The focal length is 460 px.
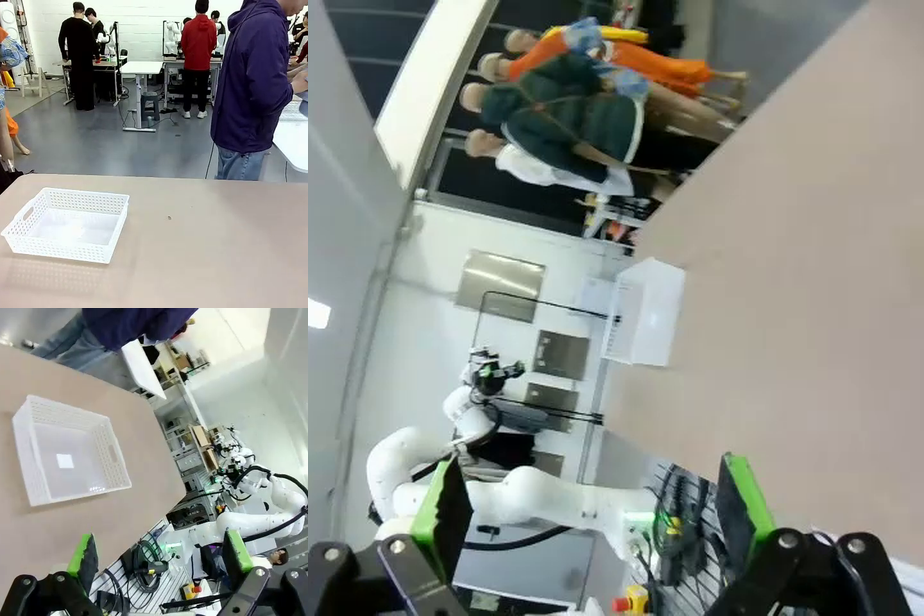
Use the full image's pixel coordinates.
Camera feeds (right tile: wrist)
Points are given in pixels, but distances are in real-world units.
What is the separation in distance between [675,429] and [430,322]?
12.448 feet

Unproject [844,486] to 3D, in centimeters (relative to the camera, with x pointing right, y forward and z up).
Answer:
(21.0, 36.9, -15.9)

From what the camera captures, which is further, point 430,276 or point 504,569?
point 430,276

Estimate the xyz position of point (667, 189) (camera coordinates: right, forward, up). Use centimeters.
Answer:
(32.2, 278.1, 72.3)

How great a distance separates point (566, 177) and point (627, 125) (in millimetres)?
522

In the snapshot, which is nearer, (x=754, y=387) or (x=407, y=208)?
(x=754, y=387)

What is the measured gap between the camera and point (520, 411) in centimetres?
402.9

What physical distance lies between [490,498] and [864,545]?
0.99 meters

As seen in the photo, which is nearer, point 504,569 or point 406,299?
point 504,569

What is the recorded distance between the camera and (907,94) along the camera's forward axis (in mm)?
370

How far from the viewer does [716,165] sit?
87.0 centimetres

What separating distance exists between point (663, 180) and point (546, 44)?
105.2cm

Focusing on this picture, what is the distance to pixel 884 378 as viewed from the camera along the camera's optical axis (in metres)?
0.36

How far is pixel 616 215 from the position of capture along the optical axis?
3345 mm

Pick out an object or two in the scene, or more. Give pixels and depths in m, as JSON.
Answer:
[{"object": "basket", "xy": [647, 313], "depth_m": 0.865}]

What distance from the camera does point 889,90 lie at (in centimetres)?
39.8

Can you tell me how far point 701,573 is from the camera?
2.631 ft

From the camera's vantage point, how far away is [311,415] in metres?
2.86
